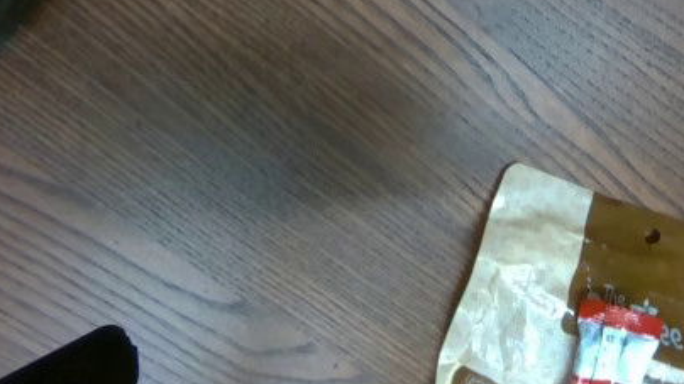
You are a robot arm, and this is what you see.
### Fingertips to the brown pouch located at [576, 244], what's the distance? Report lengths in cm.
roughly 17.1 cm

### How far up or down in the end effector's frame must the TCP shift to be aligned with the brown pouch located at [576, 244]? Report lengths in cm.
7.0 cm down

